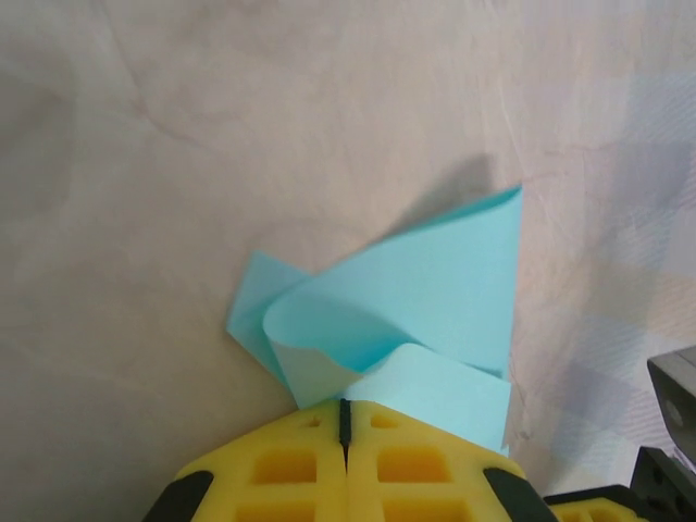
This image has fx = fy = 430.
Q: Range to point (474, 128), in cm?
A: 10.4 cm
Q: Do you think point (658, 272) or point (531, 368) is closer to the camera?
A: point (531, 368)
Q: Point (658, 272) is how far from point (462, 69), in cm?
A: 24.1 cm
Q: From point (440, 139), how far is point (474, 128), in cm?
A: 1.4 cm
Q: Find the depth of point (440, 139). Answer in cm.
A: 9.7 cm
